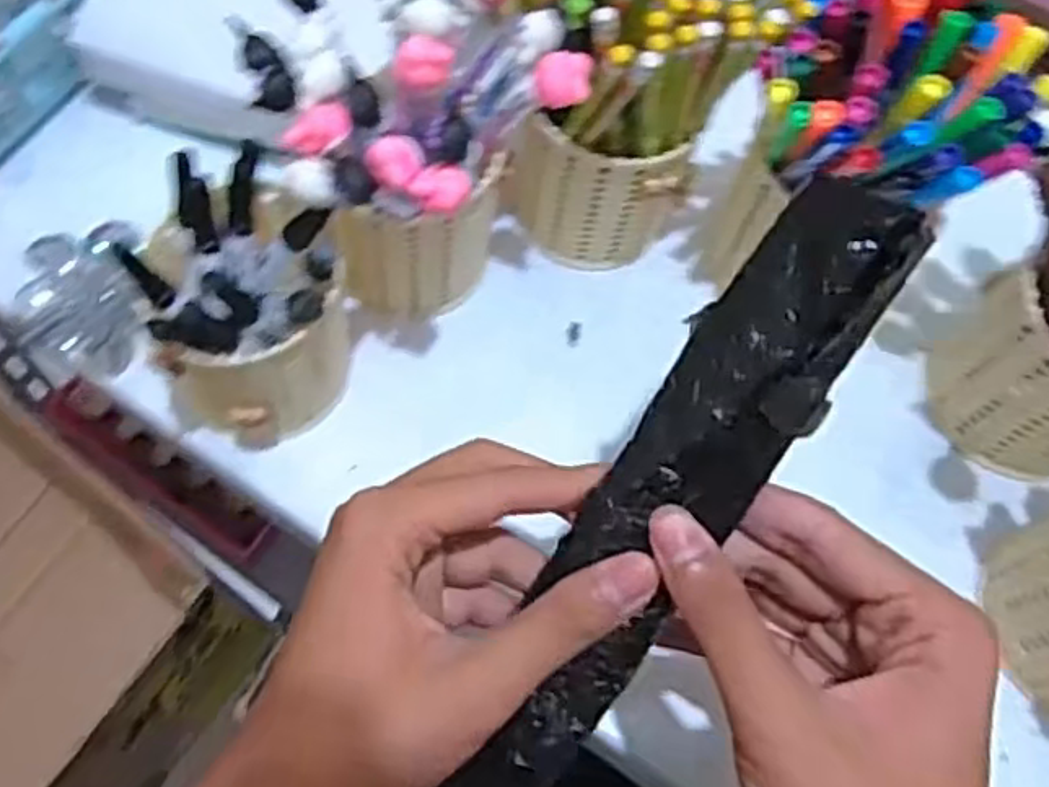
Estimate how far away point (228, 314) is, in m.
0.389
